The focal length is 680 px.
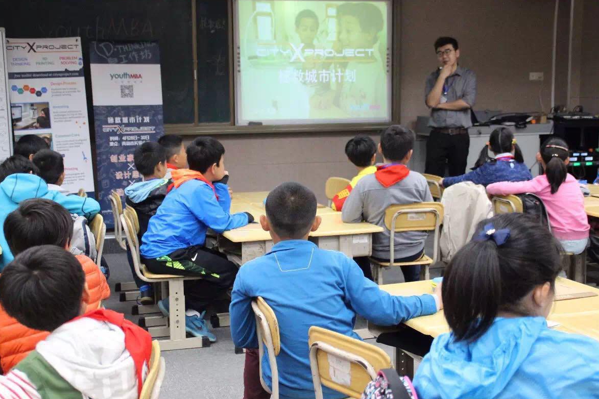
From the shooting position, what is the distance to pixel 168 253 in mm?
3700

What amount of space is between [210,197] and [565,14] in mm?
5723

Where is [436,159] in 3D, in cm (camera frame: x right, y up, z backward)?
(136, 40, -675)

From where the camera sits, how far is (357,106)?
282 inches

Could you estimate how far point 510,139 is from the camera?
4.63 meters

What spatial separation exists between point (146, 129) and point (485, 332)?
5342 mm

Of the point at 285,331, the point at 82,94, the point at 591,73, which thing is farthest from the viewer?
the point at 591,73

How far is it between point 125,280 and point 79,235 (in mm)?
1837

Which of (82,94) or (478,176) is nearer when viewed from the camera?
(478,176)

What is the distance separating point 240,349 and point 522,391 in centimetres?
259

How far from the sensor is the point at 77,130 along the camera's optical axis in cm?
607

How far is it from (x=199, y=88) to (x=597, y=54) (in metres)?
4.42

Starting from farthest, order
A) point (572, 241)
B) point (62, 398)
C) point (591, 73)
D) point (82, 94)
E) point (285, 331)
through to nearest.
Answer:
point (591, 73) > point (82, 94) > point (572, 241) > point (285, 331) > point (62, 398)

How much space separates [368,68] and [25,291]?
599 centimetres

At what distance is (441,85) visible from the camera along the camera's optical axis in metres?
6.50

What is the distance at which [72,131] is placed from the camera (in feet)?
19.9

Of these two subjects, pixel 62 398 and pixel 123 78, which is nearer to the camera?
pixel 62 398

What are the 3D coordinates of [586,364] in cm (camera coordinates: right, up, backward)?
(51, -29, -120)

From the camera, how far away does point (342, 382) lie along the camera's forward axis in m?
1.73

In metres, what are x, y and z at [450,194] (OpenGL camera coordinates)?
(0.93, 0.03, -4.22)

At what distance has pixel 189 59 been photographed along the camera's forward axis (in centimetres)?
656

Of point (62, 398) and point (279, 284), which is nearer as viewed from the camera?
point (62, 398)

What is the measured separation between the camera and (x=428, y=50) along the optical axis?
7.36m
